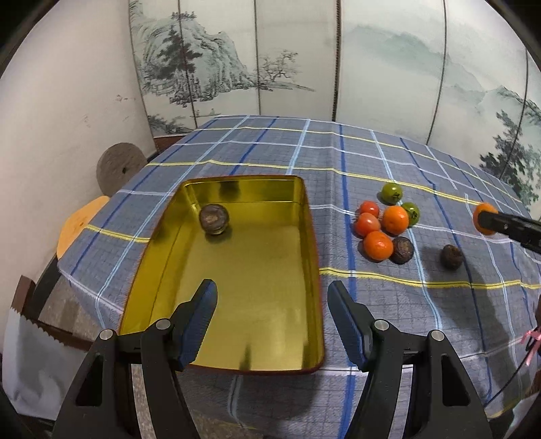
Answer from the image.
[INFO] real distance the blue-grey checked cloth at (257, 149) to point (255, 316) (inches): 14.3
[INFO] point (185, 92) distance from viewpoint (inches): 43.3
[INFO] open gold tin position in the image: (304, 257)
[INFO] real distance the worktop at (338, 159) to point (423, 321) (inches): 13.6
